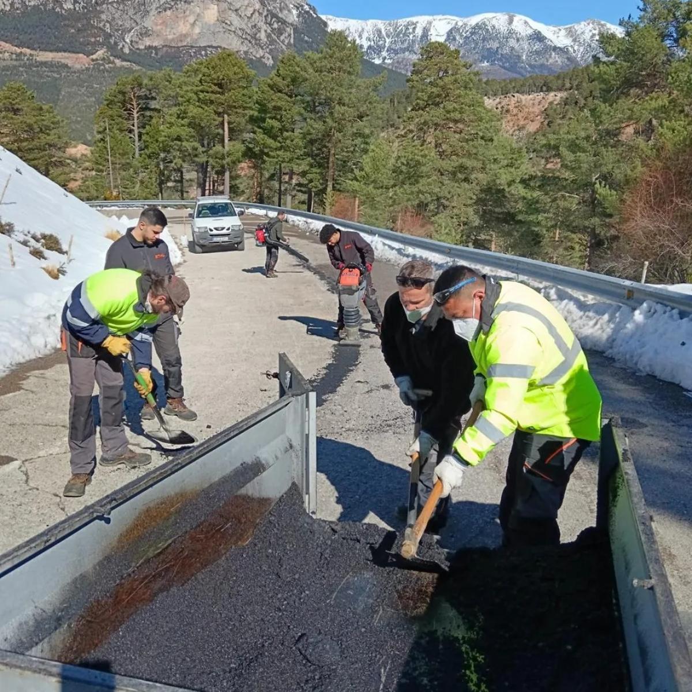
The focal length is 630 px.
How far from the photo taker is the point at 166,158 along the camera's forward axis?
63.7 metres

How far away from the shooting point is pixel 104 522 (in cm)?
248

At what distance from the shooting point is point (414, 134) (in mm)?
44125

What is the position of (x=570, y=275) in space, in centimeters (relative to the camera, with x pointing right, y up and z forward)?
(339, 107, 945)

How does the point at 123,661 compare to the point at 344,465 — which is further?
the point at 344,465

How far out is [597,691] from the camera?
7.39 ft

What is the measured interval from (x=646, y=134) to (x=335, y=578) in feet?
118

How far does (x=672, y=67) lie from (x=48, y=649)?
31.1m

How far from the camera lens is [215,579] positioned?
309 centimetres

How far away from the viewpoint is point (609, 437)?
10.2ft

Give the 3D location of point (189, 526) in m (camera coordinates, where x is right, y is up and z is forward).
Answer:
(-0.75, -0.87, 3.00)

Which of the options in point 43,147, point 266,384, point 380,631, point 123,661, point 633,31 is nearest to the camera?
point 123,661

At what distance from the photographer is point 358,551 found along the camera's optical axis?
3.46 meters

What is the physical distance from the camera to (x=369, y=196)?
42.1 m

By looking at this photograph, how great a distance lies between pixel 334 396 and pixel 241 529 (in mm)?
3392

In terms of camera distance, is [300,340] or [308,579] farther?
[300,340]

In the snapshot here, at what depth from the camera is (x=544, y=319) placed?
2771 millimetres

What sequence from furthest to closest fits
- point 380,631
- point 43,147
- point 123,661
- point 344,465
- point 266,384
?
point 43,147, point 266,384, point 344,465, point 380,631, point 123,661

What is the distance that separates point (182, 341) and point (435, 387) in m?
5.92

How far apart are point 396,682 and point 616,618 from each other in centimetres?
98

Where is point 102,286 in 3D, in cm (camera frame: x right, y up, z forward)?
(-168, 41, 432)

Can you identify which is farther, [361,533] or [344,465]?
[344,465]

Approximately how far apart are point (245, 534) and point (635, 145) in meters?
31.5
